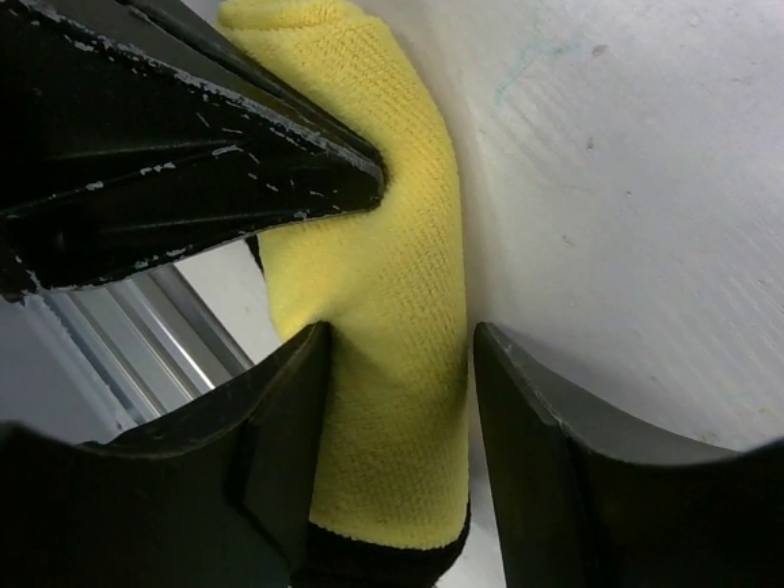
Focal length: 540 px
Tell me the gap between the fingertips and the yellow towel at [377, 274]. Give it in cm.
2.3 cm
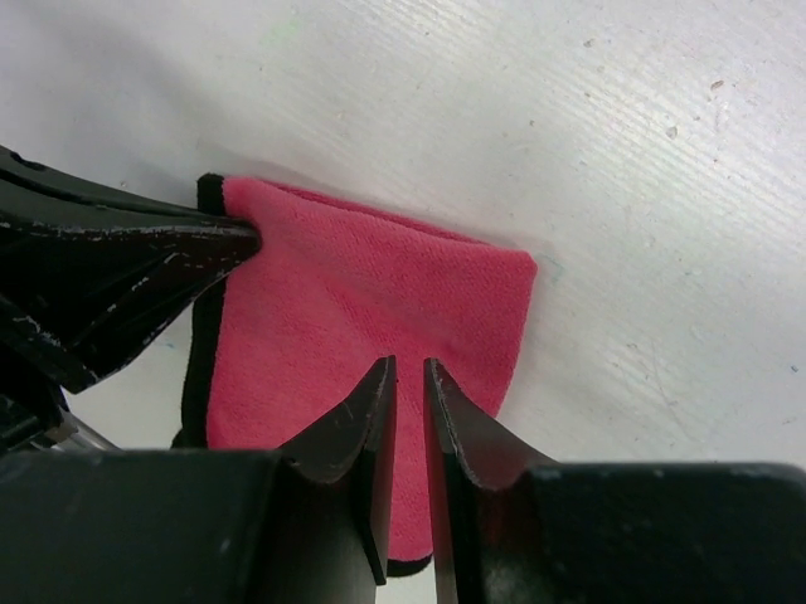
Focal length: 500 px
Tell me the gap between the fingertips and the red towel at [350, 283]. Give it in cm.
6.7 cm
